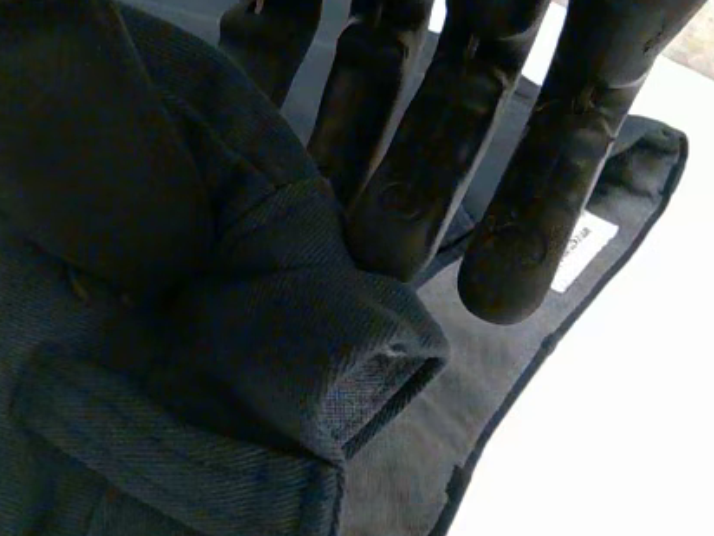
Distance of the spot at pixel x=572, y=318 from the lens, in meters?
0.245 m

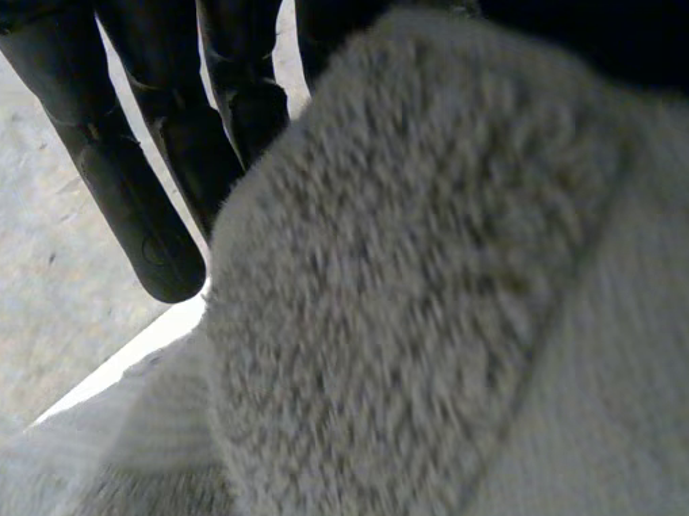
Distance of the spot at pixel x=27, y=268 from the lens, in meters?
0.434 m

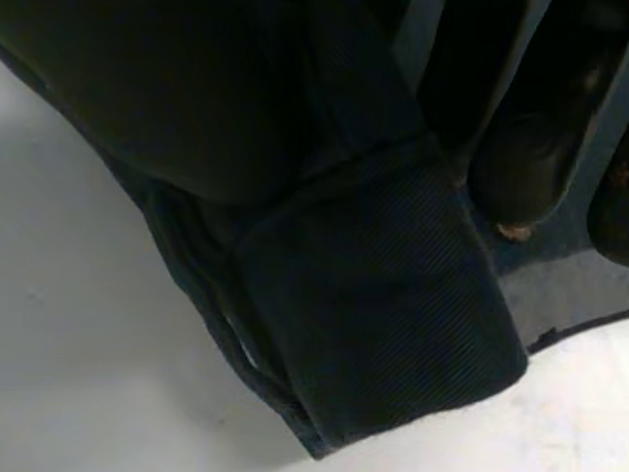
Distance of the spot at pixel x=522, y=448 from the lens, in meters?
0.217 m

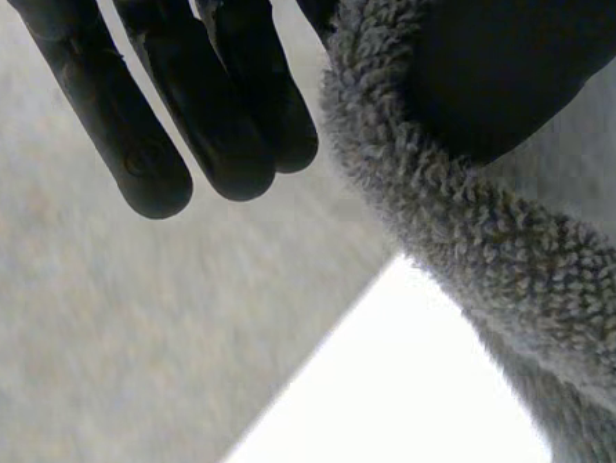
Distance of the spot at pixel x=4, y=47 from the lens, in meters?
0.655 m

